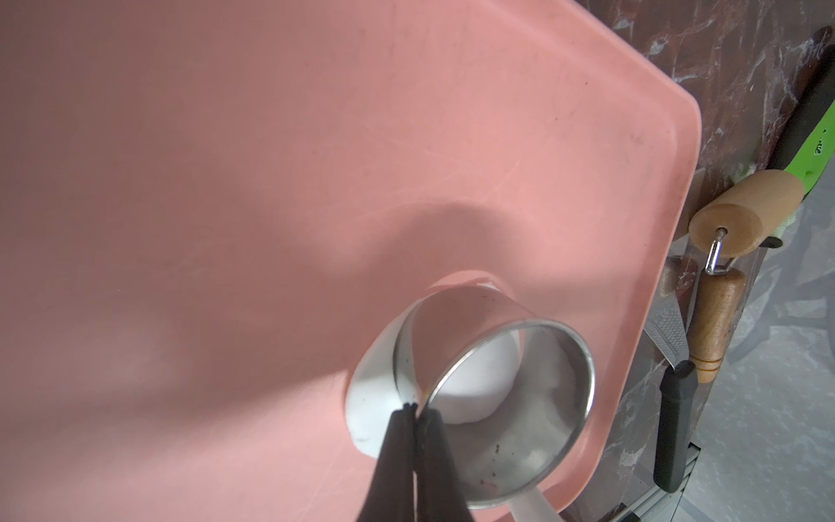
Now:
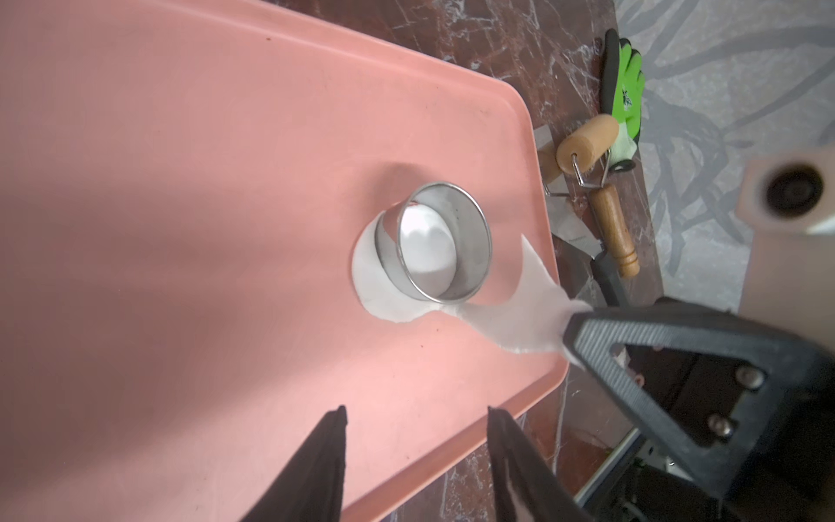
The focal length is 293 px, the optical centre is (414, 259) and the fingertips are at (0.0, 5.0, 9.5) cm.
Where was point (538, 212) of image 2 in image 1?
[637, 301]
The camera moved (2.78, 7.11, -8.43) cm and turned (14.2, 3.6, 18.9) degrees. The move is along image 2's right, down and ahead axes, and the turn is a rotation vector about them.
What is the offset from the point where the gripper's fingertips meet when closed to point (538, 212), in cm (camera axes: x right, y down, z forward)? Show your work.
Same point in image 1: (637, 301)
Lens distortion: small
With the camera's turn undone = (637, 301) rotated by (-14.2, -3.6, -18.9) degrees = (630, 301)
Shift in x = 630 − 538 = 92 px
Pixels from centre = 630 − 414 = 216 px
Depth = (focal length × move right − pixels from centre × move ahead) / shift = (293 × 2.78 − 216 × (-8.43)) / 92 = (814.54 − (-1820.88)) / 92 = 2635.42 / 92 = 28.6 cm
Right of the camera ≈ 12.1 cm
Down from the camera ≈ -4.4 cm
Offset = (right, down, depth) − fingertips = (12.1, -4.4, 28.6) − (0.0, 5.0, 9.5) = (12.1, -9.4, 19.1) cm
Between the fingers? no
